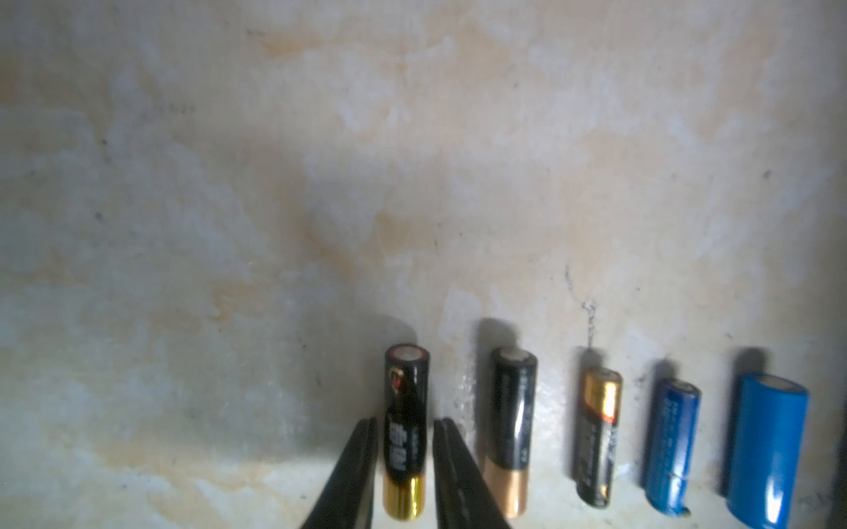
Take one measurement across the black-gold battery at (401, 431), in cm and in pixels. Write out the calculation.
True size ≈ 1.3 cm
Endpoints: (383, 431), (426, 432)
Apparent size = √((426 − 383)² + (432 − 431)²) = 43 px
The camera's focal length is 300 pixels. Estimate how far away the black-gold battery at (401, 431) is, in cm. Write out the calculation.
Depth = focal length × true size ÷ apparent size = 300 × 1.3 ÷ 43 = 9.1 cm
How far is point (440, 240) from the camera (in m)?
0.093
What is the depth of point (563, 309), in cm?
9.8
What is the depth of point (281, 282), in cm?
9.3
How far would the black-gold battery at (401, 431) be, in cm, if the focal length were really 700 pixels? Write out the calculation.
Depth = focal length × true size ÷ apparent size = 700 × 1.3 ÷ 43 = 21.2 cm
